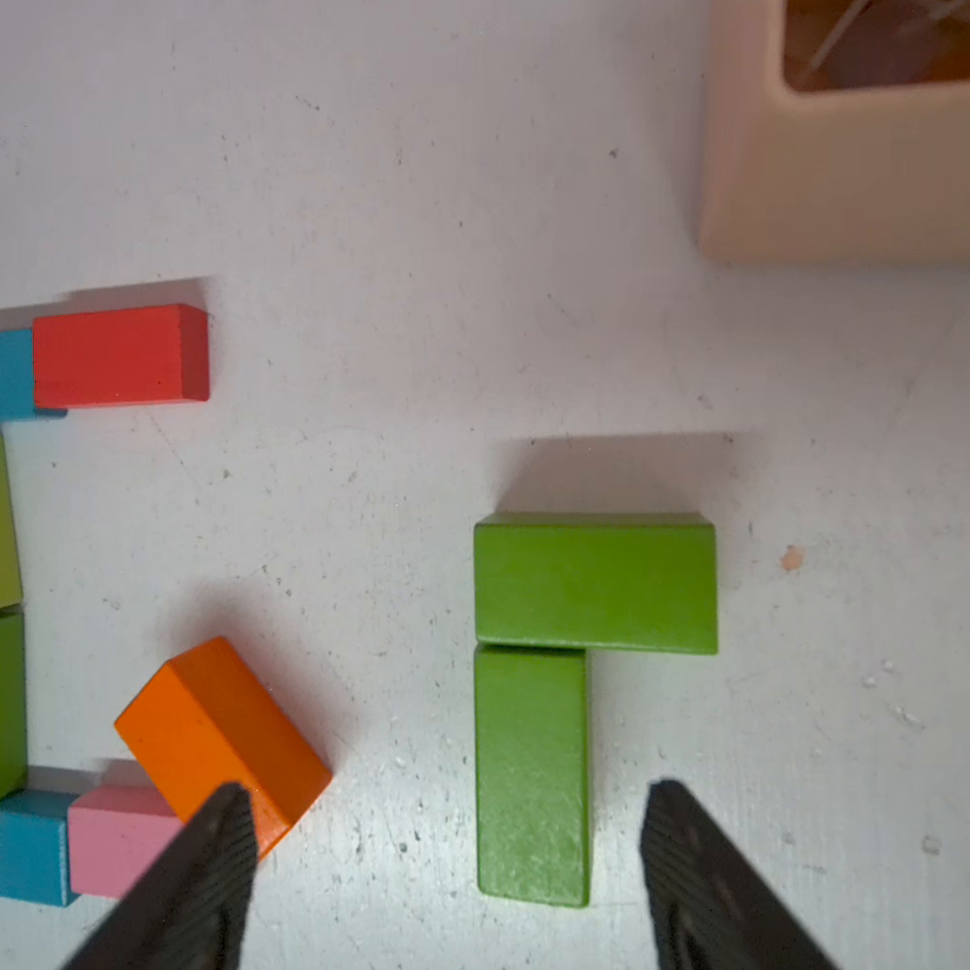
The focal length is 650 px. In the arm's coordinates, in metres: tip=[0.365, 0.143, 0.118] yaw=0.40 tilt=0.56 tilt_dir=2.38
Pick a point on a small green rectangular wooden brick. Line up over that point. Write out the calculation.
Small green rectangular wooden brick: pixel (529, 682)
Where the gripper would land: (531, 667)
Error right in the image ~ 0.000 m
Error up in the image ~ -0.003 m
Image right, in the arm's axes = (cos(yaw), sin(yaw)) = (cos(0.40), sin(0.40)) = (0.921, 0.389)
Image up, in the arm's axes = (-sin(yaw), cos(yaw)) = (-0.389, 0.921)
Move = error right * image right + error up * image up = 0.000 * (0.921, 0.389) + (-0.003) * (-0.389, 0.921) = (0.001, -0.003) m
Goal = tip + move = (0.365, 0.143) + (0.001, -0.003) = (0.366, 0.140) m
Length of the move = sqrt(0.001**2 + (-0.003)**2) = 0.003 m
Lined up to begin with (within 0.02 m)? 0.003 < 0.02, so yes
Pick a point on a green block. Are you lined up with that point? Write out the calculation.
Green block: pixel (580, 581)
Where the gripper would land: (531, 667)
Error right in the image ~ 0.012 m
Error up in the image ~ 0.022 m
Image right, in the arm's axes = (cos(yaw), sin(yaw)) = (cos(0.40), sin(0.40)) = (0.921, 0.389)
Image up, in the arm's axes = (-sin(yaw), cos(yaw)) = (-0.389, 0.921)
Move = error right * image right + error up * image up = 0.012 * (0.921, 0.389) + 0.022 * (-0.389, 0.921) = (0.002, 0.025) m
Goal = tip + move = (0.365, 0.143) + (0.002, 0.025) = (0.367, 0.168) m
Length of the move = sqrt(0.002**2 + 0.025**2) = 0.025 m
Lined up (within 0.02 m)? 0.025 >= 0.02, so no
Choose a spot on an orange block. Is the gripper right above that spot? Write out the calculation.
Orange block: pixel (206, 731)
Where the gripper would land: (531, 667)
Error right in the image ~ -0.097 m
Error up in the image ~ -0.025 m
Image right, in the arm's axes = (cos(yaw), sin(yaw)) = (cos(0.40), sin(0.40)) = (0.921, 0.389)
Image up, in the arm's axes = (-sin(yaw), cos(yaw)) = (-0.389, 0.921)
Move = error right * image right + error up * image up = -0.097 * (0.921, 0.389) + (-0.025) * (-0.389, 0.921) = (-0.080, -0.061) m
Goal = tip + move = (0.365, 0.143) + (-0.080, -0.061) = (0.285, 0.082) m
Length of the move = sqrt((-0.080)**2 + (-0.061)**2) = 0.101 m
Lined up (within 0.02 m)? 0.101 >= 0.02, so no
